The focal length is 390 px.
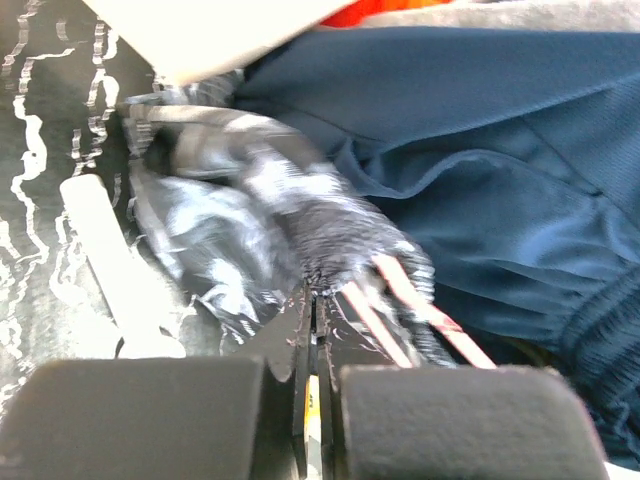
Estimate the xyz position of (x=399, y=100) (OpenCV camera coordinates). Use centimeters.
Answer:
(3.5, -6.5, 17.6)

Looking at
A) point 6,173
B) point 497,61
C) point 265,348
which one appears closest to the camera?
point 265,348

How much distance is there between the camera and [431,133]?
0.161 meters

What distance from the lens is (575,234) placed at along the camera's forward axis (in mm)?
155

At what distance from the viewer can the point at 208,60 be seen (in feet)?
1.053

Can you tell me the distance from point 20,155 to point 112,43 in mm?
129

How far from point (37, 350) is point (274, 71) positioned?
309 mm

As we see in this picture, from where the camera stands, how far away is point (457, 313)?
0.270 m

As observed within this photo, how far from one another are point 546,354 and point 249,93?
0.955 feet

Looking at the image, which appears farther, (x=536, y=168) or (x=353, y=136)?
(x=353, y=136)

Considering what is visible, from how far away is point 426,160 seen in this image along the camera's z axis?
18.3 cm

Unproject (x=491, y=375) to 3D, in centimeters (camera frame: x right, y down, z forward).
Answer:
(1.5, 1.2, 3.4)

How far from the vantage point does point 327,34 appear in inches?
8.93

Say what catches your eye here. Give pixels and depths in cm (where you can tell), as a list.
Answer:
- shorts (240, 200)
- navy garment (480, 150): 16.0 cm

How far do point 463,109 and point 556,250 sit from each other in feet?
0.240

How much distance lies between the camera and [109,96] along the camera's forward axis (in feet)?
1.164

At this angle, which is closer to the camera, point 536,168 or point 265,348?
point 265,348

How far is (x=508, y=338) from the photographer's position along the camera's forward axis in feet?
0.877
